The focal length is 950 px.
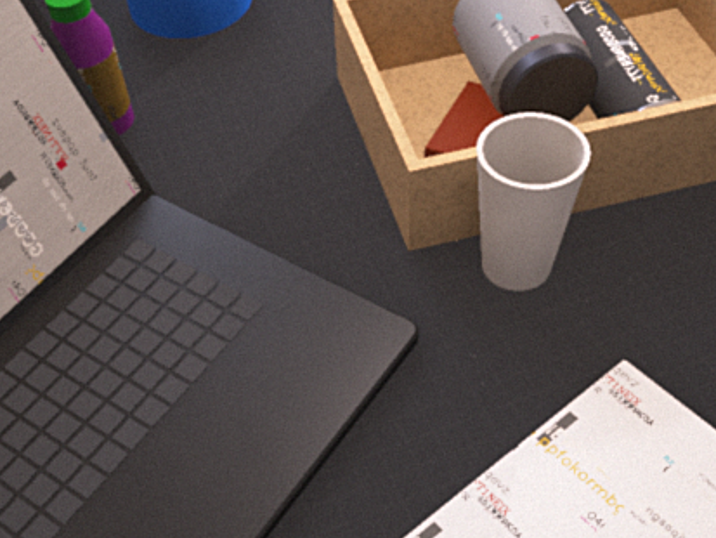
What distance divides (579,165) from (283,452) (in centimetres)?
24.5

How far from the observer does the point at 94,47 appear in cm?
69.2

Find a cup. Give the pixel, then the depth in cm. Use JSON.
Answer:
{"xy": [526, 210], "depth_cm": 56.7}

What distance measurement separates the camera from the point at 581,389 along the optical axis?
22.92 inches

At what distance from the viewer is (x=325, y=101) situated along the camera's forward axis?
0.77 m

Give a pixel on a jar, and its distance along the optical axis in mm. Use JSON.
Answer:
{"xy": [524, 45], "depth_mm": 647}

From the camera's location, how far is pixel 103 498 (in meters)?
0.53

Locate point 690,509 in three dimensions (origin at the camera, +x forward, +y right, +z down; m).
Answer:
(0.514, 0.179, 0.130)

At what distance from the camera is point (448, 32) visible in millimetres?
776

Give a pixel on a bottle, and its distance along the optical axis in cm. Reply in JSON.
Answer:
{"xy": [91, 51], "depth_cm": 69.2}

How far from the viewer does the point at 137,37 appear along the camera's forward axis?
0.84m

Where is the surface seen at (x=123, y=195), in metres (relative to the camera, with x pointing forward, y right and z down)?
(0.672, -0.167, -0.052)

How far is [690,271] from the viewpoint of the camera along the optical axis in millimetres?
640

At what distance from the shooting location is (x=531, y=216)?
1.872 ft
